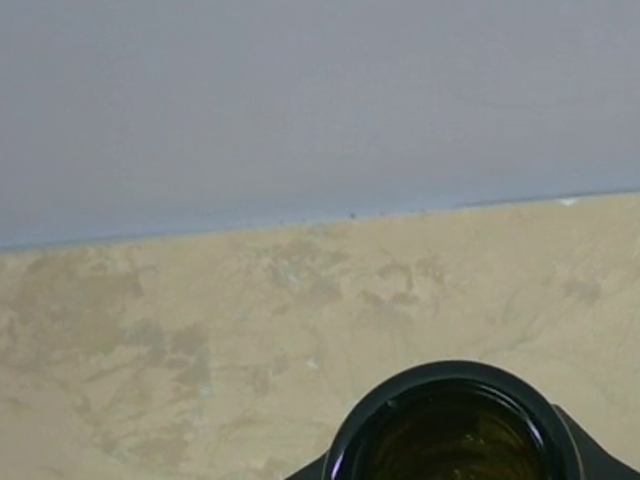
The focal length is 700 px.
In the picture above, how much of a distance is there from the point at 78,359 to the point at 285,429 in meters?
0.18

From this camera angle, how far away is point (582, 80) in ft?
1.25

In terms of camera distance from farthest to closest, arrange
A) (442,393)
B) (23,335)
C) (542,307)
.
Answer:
1. (23,335)
2. (542,307)
3. (442,393)

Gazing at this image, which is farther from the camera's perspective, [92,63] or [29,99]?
[29,99]

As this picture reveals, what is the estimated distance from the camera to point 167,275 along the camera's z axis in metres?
0.56

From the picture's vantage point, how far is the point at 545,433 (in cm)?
8.4

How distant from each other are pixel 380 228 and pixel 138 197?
183 millimetres

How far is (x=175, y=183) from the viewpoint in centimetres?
53.5

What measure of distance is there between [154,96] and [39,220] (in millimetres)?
204

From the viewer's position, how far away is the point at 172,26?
0.41 metres

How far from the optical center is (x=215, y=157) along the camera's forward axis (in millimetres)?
502

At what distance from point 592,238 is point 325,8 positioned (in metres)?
0.22

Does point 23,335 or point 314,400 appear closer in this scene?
point 314,400

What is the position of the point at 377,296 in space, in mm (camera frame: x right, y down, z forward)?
(40, 38, 480)

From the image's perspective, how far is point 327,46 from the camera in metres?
0.40

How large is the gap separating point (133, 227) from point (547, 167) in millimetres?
324

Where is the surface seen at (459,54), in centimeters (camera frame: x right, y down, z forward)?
(7.7, -10.3, 38.3)

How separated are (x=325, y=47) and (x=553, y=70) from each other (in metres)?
0.13

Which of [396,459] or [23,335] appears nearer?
[396,459]

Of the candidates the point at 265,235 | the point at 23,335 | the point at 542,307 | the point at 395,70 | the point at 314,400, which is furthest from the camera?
the point at 23,335

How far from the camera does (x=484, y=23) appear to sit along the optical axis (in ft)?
1.18

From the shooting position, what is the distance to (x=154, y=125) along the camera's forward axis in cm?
48.2

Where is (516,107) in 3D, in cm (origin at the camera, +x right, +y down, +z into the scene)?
(11.8, -8.0, 41.0)
